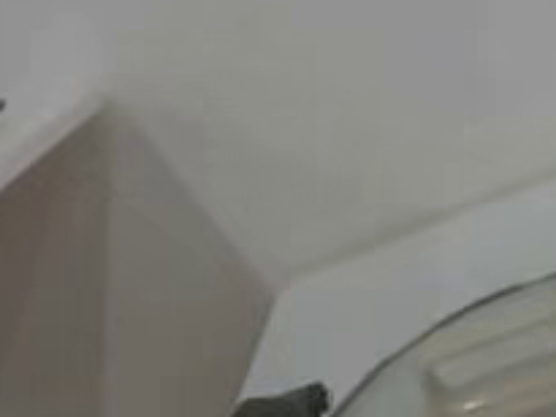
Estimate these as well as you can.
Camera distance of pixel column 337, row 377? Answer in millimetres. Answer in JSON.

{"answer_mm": 570}

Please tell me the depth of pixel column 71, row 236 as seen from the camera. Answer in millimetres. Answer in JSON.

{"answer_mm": 783}

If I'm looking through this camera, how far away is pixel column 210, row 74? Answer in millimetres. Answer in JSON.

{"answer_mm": 707}

